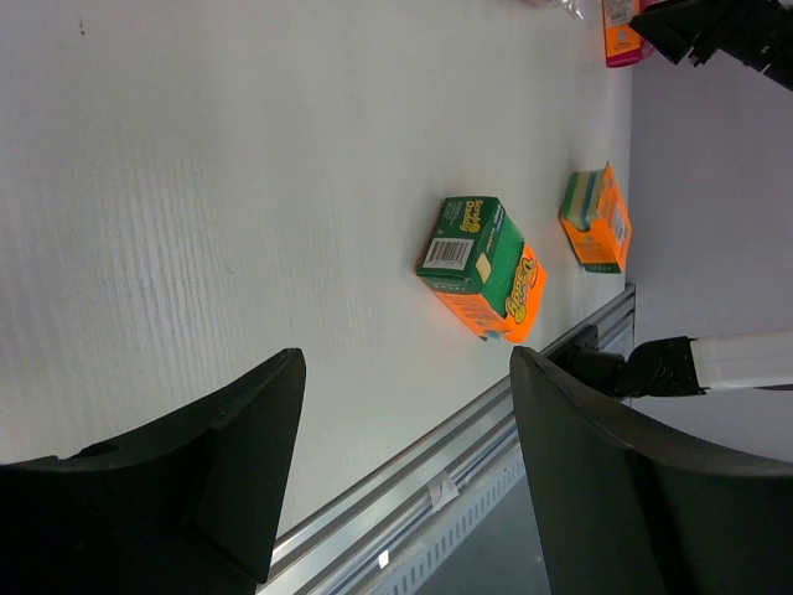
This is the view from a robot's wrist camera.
would 30 centimeters of forward travel leave the gripper short of the green-and-orange pack at pixel x=483, y=267

no

would 50 centimeters of forward travel leave the gripper short of the orange pack at pixel x=596, y=220

no

You're trying to reach the orange pack at pixel x=596, y=220. Move left or right?

right

Could you work out how far sideways the hand needs to shift to line up with the green-and-orange pack at pixel x=483, y=267? Answer in centimeters.

5.6 centimeters right

